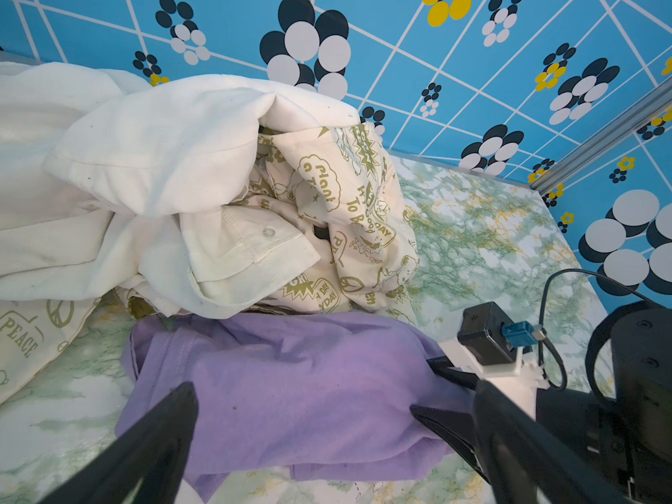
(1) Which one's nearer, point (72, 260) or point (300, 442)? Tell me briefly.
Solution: Point (72, 260) is closer.
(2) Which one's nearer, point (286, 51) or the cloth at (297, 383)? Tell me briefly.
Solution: The cloth at (297, 383) is closer.
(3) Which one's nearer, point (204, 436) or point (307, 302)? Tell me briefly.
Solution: Point (204, 436) is closer.
